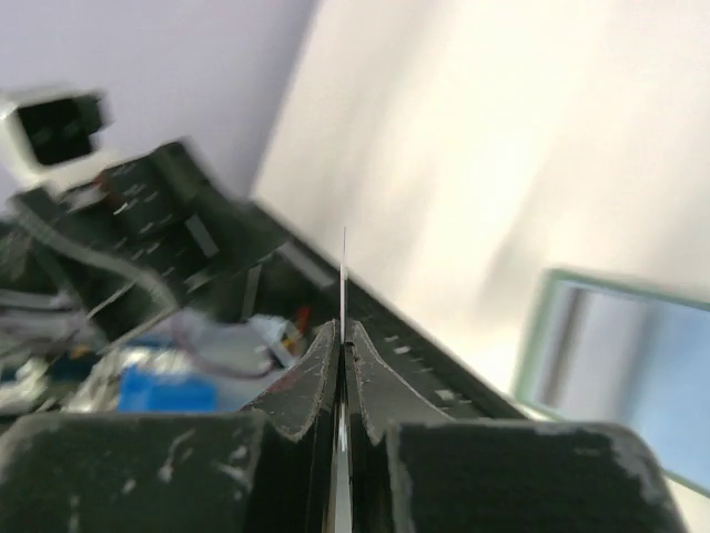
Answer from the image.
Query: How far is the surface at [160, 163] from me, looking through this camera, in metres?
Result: That's 0.28 m.
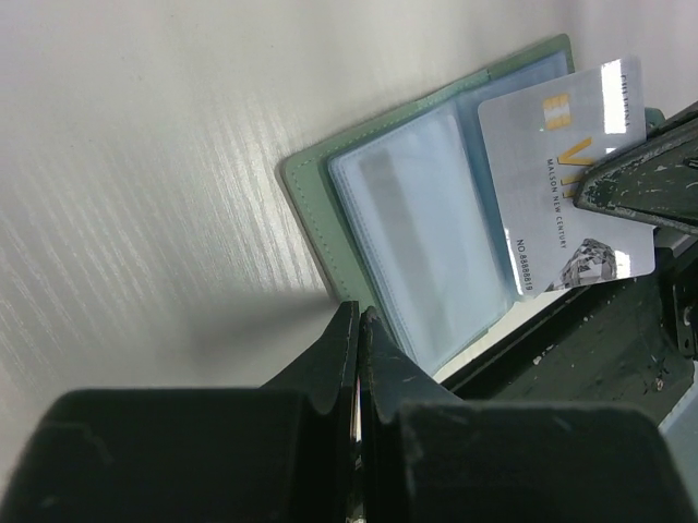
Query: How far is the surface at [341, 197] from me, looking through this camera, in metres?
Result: That's 0.14 m.
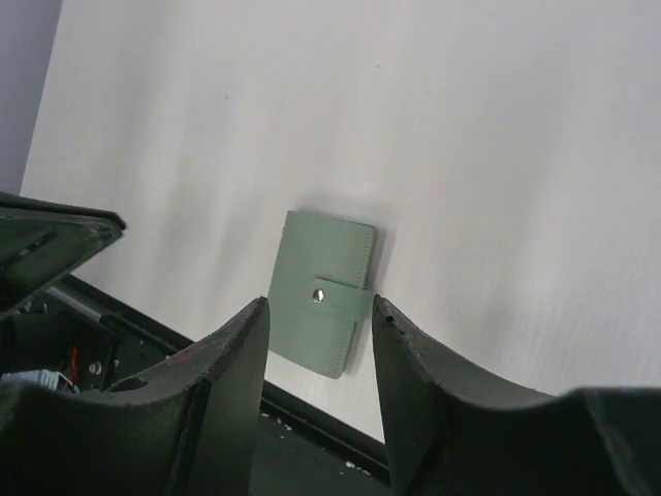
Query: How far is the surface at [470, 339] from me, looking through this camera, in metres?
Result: That's 0.24 m.
